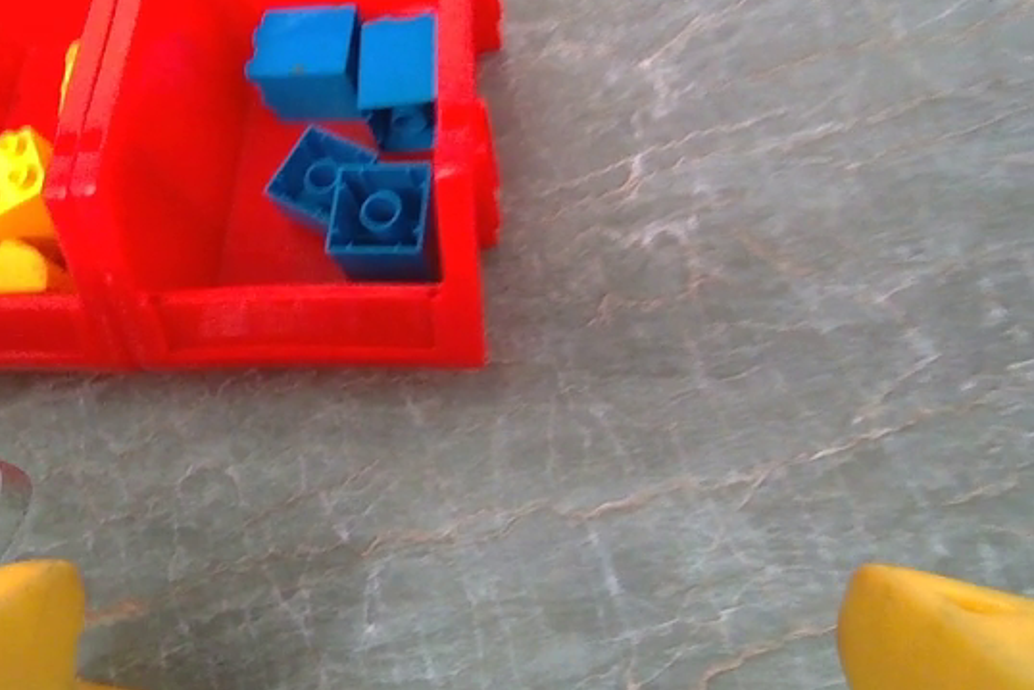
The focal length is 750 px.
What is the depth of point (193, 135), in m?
0.274
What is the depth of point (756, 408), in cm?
24.4
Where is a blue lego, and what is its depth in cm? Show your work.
Position in the image: (302, 66)
Edge pixels: (246, 63), (358, 63)
Span in pixels = 358 - 246 = 112 px
Physical span ≈ 4.4 cm
Depth = focal length × physical span / span in pixels = 750 × 4.4 / 112 = 29.5 cm
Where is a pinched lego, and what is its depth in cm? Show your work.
Position in the image: (2, 175)
Edge pixels: (3, 136), (8, 240)
Span in pixels = √((8 - 3)² + (240 - 136)²) = 104 px
Physical span ≈ 4.0 cm
Depth = focal length × physical span / span in pixels = 750 × 4.0 / 104 = 28.8 cm
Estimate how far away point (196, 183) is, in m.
0.276
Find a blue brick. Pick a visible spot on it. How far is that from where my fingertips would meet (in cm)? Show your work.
Where the fingertips would meet: at (464, 601), depth ≈ 9.3 cm
Blue brick: at (302, 185), depth ≈ 28.5 cm
Ahead = object depth - fingertip depth = 28.5 - 9.3 = 19.2 cm
Right of the fingertips ≈ -6.1 cm
Down from the fingertips ≈ -8.6 cm
Straight-line distance = √(ahead² + right² + down²) = √(19.2² + (-6.1)² + (-8.6)²) = 21.9 cm
